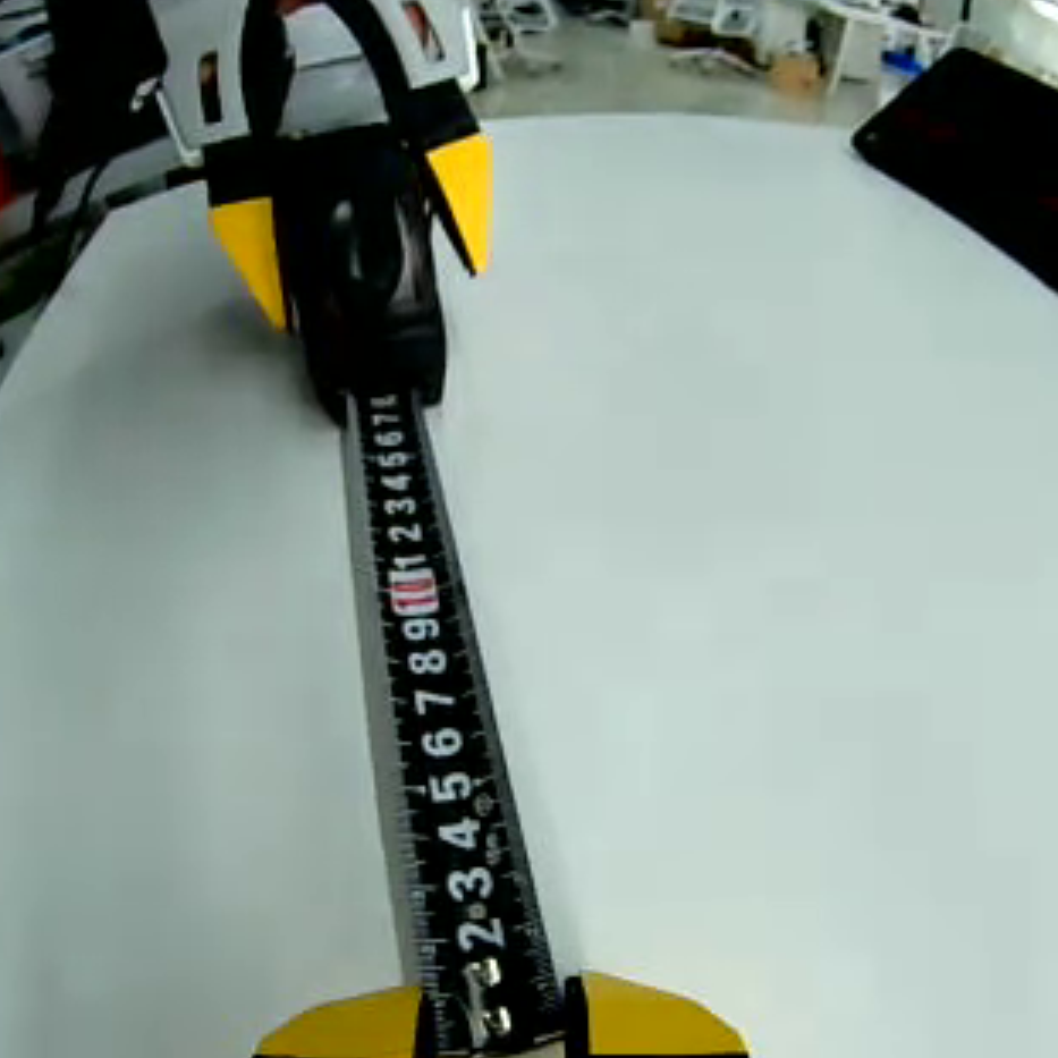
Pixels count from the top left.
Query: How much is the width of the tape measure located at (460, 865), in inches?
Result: 1.0 in.
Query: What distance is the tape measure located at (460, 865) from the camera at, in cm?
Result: 13.1 cm.
